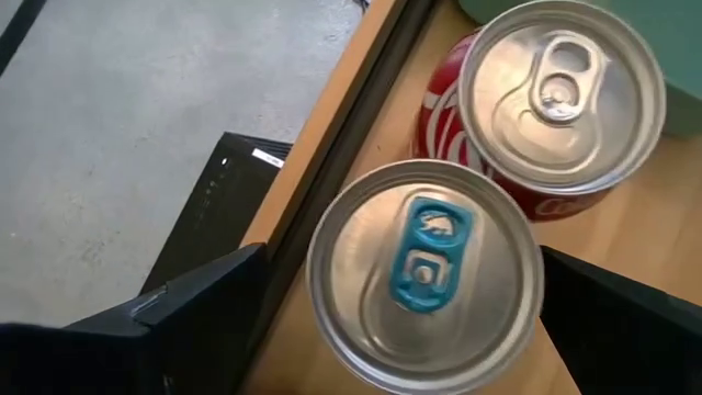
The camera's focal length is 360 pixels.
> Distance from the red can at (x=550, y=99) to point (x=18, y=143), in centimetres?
147.9
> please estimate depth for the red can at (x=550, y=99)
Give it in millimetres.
93
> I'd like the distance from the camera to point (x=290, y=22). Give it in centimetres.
113.6
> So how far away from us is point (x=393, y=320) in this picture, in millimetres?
79
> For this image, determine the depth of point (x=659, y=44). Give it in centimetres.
21.9
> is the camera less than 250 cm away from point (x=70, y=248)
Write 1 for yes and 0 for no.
1
